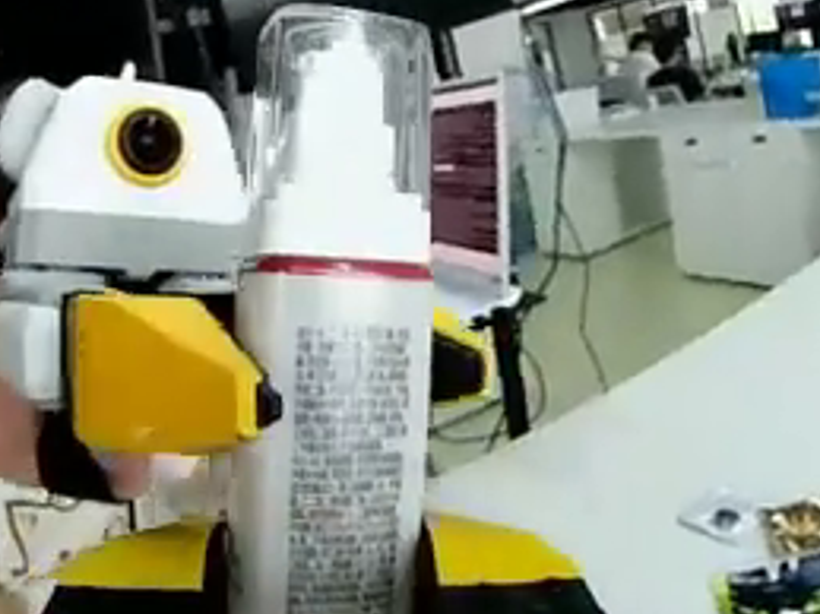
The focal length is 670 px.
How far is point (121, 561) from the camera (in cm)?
8.7
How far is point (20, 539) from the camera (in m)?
0.696
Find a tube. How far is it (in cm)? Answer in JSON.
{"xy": [337, 280], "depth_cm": 8.9}
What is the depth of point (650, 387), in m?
0.675
